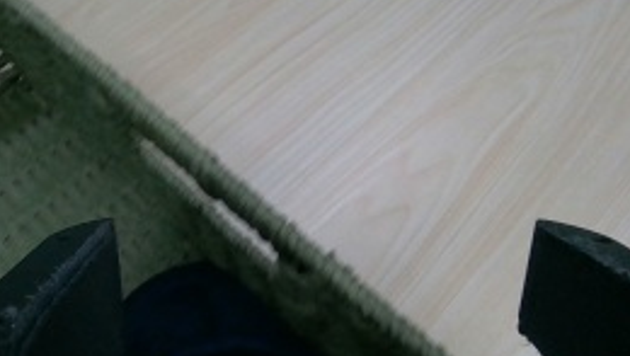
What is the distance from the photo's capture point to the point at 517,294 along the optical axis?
27.0cm

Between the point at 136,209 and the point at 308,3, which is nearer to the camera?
the point at 136,209

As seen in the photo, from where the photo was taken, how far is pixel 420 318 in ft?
0.857

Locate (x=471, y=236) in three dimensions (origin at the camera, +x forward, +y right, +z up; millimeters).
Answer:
(285, 83, -31)

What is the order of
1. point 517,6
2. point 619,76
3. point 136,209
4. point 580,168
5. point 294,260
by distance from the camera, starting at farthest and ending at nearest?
1. point 517,6
2. point 619,76
3. point 580,168
4. point 136,209
5. point 294,260

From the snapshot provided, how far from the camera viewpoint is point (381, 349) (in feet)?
0.504

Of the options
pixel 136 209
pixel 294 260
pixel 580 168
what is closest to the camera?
pixel 294 260

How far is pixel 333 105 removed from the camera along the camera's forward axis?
0.326 metres

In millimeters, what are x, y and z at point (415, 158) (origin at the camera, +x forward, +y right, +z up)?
(309, 57, 11)

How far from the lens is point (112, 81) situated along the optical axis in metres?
0.181

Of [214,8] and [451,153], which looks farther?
[214,8]

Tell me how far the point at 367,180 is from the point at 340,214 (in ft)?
0.087

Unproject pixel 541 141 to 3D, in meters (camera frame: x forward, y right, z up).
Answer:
(0.318, 0.131, 0.020)

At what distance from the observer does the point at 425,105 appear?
1.079ft

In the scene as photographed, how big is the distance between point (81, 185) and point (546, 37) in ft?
1.007

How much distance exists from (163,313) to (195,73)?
166 mm

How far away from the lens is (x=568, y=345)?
0.087 m

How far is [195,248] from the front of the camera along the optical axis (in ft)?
0.876

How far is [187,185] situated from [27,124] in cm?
15.1

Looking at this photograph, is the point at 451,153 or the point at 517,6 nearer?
the point at 451,153

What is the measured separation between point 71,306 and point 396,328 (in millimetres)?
90

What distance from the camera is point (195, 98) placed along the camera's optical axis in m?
0.327

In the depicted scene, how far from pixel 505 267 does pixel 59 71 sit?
9.23 inches
